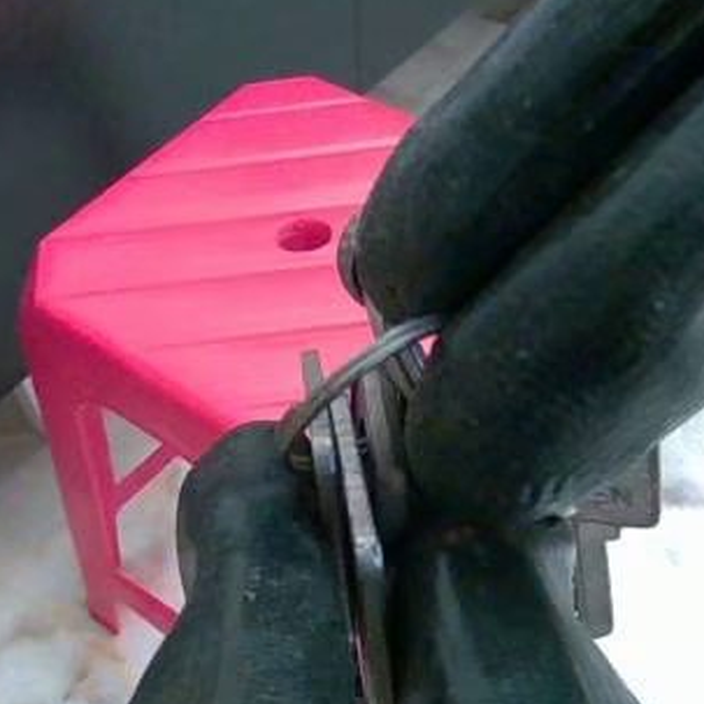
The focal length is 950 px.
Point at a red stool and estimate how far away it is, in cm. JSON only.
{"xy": [177, 298], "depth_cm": 52.8}
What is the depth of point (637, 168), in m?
0.06
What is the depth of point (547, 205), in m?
0.07
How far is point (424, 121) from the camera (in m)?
0.07
